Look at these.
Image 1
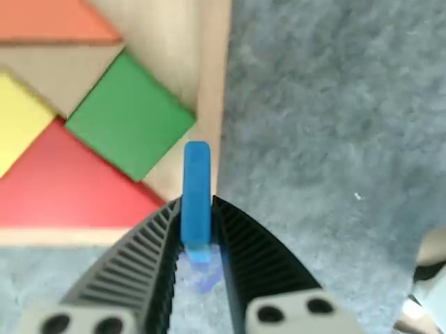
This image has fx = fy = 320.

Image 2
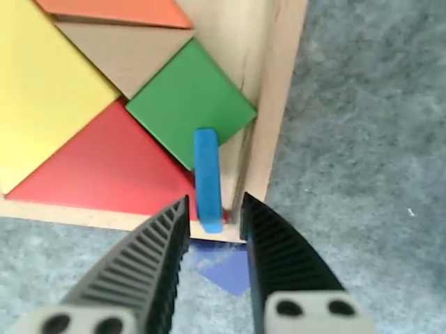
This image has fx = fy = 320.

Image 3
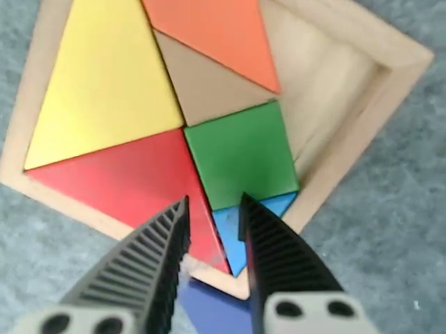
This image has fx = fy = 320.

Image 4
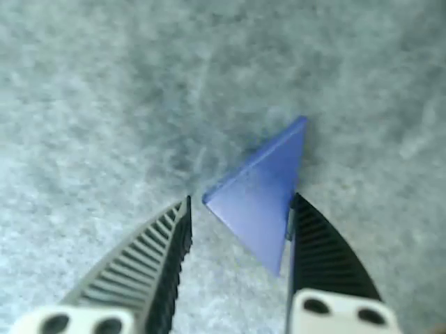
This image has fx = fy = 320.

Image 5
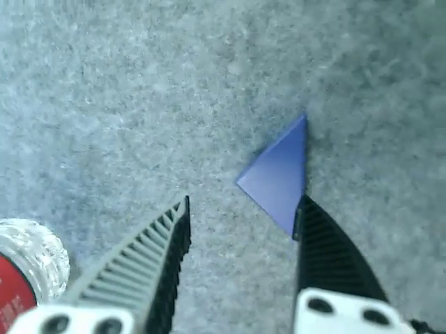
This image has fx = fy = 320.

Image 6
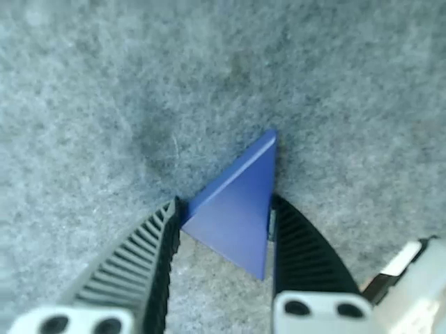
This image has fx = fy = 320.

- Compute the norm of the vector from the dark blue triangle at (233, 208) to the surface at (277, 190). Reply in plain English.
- My estimate is 1.7 cm.
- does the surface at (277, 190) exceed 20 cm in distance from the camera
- No.
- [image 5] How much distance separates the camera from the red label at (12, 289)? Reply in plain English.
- It's roughly 14.5 cm from the lens.
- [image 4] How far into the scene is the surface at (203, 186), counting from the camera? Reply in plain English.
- About 11.6 cm.
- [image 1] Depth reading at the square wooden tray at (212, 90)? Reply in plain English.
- I'd say 11.8 cm.
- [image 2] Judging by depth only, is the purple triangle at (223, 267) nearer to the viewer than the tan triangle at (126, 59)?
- No.
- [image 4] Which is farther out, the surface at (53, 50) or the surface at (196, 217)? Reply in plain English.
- That's the surface at (196, 217).
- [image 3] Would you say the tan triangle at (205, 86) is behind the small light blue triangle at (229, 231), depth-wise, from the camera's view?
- No.
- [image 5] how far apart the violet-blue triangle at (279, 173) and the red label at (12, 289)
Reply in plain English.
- approx 13.3 cm
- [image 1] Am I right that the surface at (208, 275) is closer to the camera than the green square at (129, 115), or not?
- No.
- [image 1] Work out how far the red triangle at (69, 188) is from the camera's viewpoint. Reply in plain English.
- Looks like 12.8 cm.
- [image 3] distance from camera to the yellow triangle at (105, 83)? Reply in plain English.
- About 10.5 cm from the camera.
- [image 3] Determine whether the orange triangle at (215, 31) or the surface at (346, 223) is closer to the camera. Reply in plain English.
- Going with the orange triangle at (215, 31).
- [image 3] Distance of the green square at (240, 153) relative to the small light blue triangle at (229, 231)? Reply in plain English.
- Close to 3.4 cm.
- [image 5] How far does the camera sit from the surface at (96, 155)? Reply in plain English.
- Estimated at 16.4 cm.
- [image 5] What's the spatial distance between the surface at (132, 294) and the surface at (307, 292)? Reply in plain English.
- About 4.3 cm, straight-line.
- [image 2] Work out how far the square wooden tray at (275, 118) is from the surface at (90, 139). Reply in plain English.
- Estimated: 7.0 cm.
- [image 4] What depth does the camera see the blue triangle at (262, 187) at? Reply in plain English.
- Close to 10.8 cm.
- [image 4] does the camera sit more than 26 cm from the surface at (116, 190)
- No.
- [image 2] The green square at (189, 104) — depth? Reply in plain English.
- 11.4 cm, roughly.
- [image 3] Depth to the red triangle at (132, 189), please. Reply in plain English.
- Its depth is about 12.1 cm.
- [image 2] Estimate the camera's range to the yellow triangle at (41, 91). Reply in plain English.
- The camera is 11.1 cm from the yellow triangle at (41, 91).
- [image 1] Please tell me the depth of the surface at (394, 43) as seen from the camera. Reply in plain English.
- I'd estimate 11.8 cm.
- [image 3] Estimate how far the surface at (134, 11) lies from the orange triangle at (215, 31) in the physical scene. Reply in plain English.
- That's roughly 2.5 cm.
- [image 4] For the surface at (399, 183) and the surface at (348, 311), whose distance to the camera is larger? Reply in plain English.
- The surface at (399, 183) is more distant.
